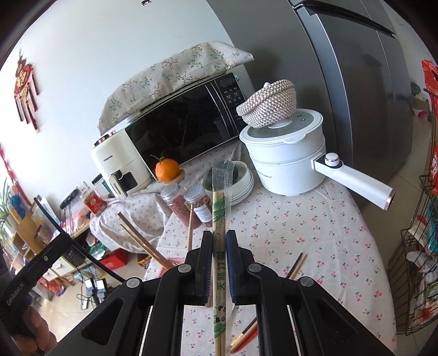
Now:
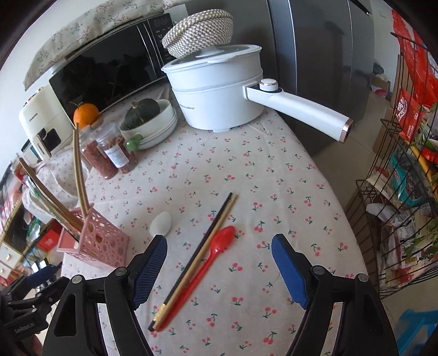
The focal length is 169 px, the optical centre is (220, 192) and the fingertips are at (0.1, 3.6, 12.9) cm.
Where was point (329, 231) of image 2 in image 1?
[369, 282]
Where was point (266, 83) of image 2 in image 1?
[330, 159]
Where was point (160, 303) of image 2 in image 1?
[239, 333]
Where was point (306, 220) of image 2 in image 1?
[354, 274]
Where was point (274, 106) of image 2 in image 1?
[336, 179]
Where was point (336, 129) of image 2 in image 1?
[382, 201]
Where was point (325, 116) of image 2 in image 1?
[374, 190]
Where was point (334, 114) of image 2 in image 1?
[381, 187]
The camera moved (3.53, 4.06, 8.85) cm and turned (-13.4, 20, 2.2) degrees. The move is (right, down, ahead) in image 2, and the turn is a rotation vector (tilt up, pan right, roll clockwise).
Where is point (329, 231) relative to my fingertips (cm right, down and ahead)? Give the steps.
Match in image 1: (369, 282)
Lens distortion: too large to triangulate
Depth by eye ≈ 19.5 cm
Right of the camera ≈ 15.1 cm
Down from the camera ≈ 5.4 cm
From the fingertips = (right, down, depth) - fingertips = (15.1, 5.4, 19.5) - (0.1, 3.6, 12.9) = (15.0, 1.8, 6.6) cm
Would closing now pinch that exact spot? no
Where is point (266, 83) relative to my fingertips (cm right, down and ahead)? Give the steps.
Match in image 1: (330, 159)
Lens distortion: too large to triangulate
Depth by eye ≈ 24.3 cm
Right of the camera ≈ 8.1 cm
Down from the camera ≈ -19.2 cm
From the fingertips = (right, down, depth) - fingertips = (8.1, -19.2, 24.3) - (0.1, 3.6, 12.9) = (8.0, -22.8, 11.4) cm
Would closing now pinch that exact spot? no
